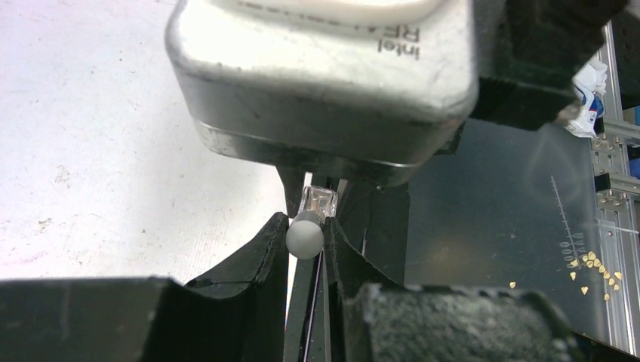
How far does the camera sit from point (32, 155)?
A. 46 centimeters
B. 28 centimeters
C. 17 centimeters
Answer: A
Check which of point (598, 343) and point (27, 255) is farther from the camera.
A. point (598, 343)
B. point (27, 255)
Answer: A
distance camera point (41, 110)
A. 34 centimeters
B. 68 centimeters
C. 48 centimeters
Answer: C
